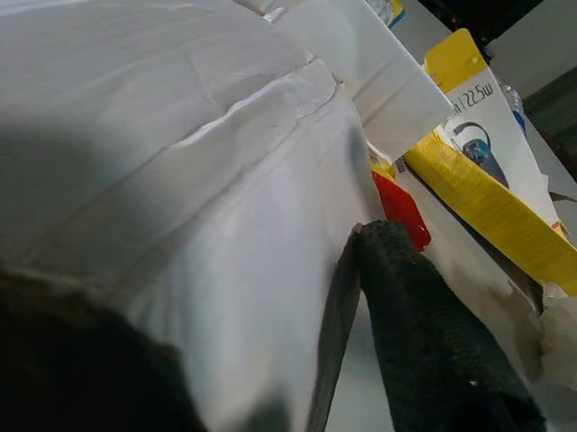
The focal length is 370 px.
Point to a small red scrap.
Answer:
(398,208)

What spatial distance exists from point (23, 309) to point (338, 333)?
2.51 inches

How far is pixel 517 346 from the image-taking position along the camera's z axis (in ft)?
0.68

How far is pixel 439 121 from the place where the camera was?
0.19 m

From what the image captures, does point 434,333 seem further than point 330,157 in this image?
No

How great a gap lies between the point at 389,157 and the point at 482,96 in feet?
0.36

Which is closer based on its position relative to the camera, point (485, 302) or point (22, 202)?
point (22, 202)

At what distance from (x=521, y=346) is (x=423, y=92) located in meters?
0.16

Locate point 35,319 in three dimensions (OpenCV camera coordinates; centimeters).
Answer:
(-4.3, 1.8, 6.0)

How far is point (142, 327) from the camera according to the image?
70 millimetres

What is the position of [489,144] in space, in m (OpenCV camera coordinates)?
(0.153, -0.054, 0.280)

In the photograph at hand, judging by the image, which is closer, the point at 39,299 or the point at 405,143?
the point at 39,299

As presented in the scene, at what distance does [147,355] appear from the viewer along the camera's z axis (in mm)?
68

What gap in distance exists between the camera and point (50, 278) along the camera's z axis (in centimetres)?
6.5

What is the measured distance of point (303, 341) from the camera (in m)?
0.07

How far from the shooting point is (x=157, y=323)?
0.07m

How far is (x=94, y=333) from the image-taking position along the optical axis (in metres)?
0.07
